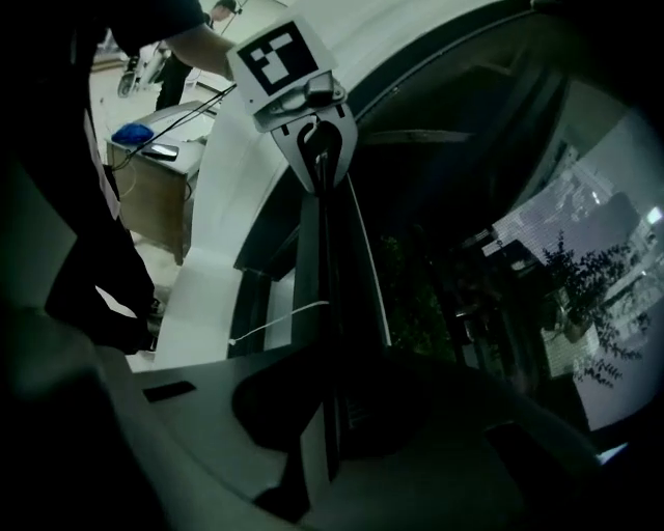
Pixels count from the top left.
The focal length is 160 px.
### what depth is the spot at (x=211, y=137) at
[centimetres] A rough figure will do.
28 centimetres

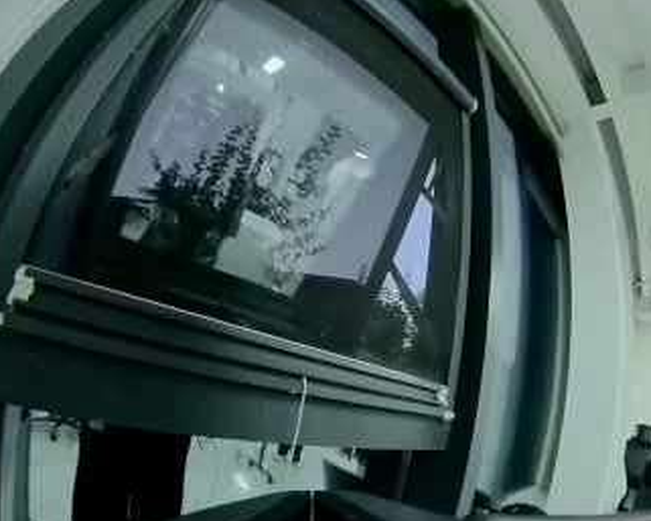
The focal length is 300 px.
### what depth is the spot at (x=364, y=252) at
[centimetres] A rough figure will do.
47 centimetres

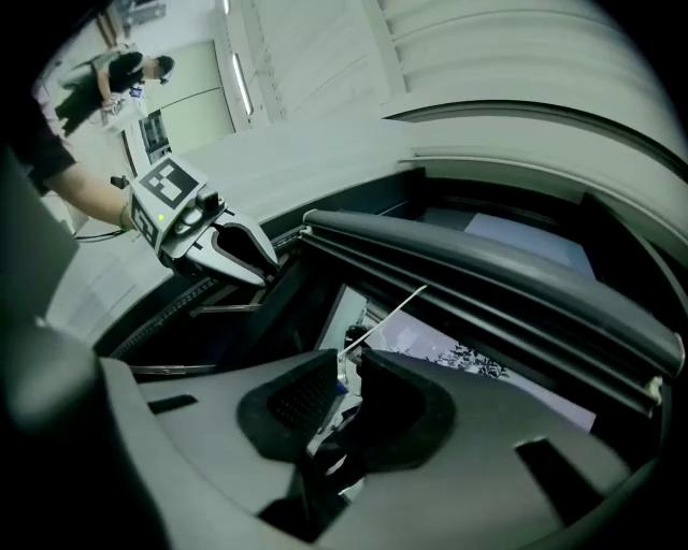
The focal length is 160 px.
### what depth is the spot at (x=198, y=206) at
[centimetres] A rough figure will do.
15 centimetres

